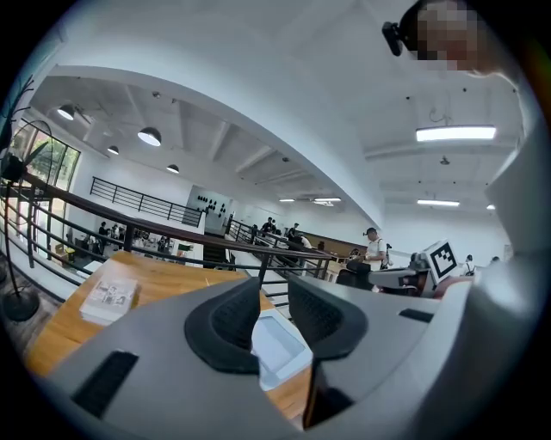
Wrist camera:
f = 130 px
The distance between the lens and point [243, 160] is 5.2 m.
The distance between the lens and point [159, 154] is 4.3 m.
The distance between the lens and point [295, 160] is 1.6 m.
